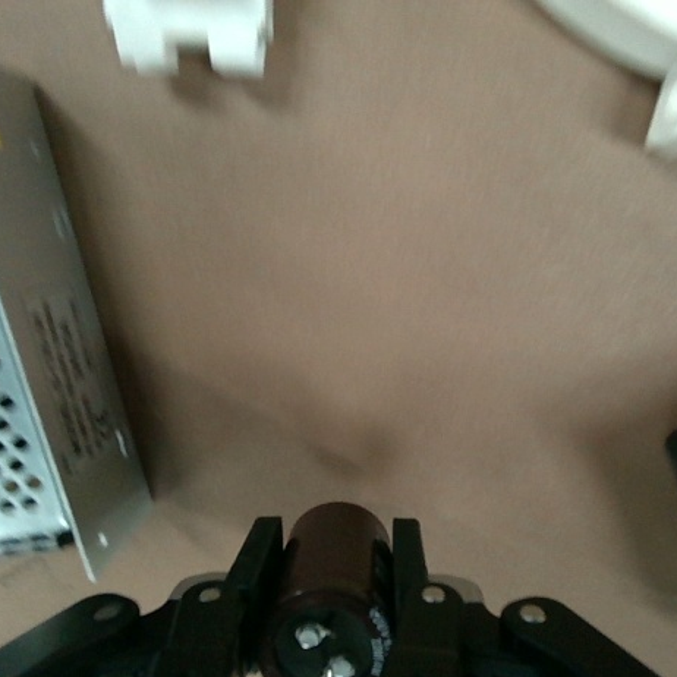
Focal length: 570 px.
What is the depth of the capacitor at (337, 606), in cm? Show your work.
Actual span ≈ 2.4 cm
Endpoints: (279, 591), (389, 620)
Apparent span = √((389 - 279)² + (620 - 591)²) = 114 px
Depth = focal length × actual span / apparent span = 570 × 2.4 / 114 = 12.0 cm
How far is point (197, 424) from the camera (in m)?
0.168
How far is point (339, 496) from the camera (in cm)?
17.4
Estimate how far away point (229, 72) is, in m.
0.144
